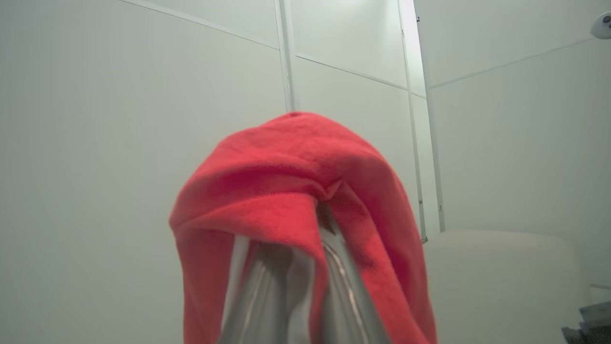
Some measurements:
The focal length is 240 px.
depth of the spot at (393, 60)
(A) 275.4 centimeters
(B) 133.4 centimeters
B
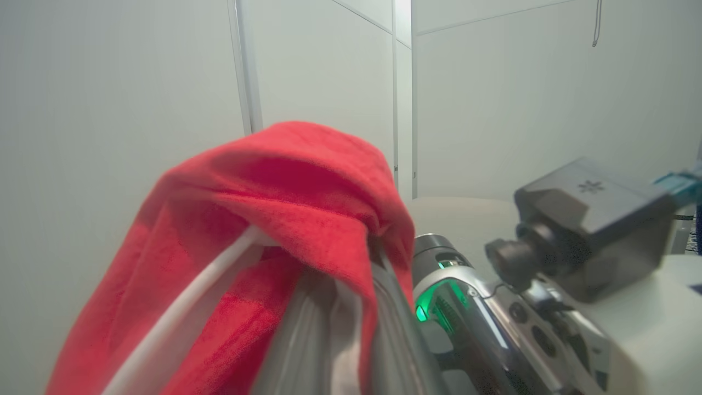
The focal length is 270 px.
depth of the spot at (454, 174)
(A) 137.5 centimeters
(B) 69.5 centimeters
A
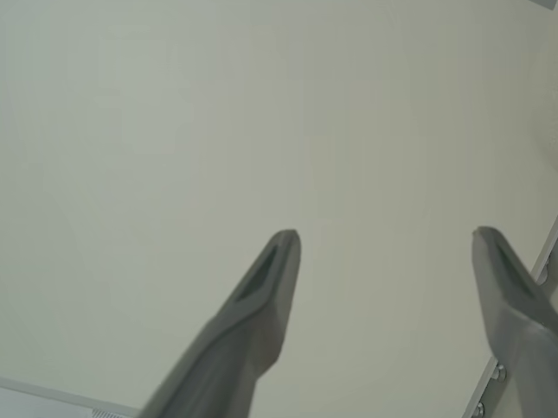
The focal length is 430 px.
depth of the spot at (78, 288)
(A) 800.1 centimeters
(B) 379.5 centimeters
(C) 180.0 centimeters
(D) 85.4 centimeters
D
